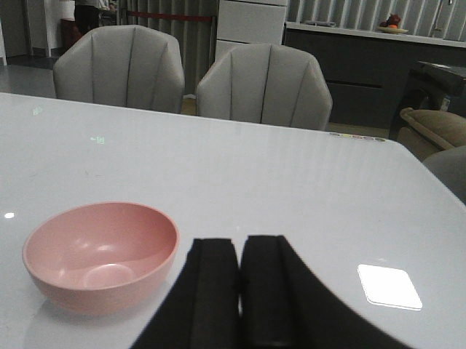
[request] Looking at the bowl near (x=97, y=257), how wide is it?
[reply] 130 millimetres
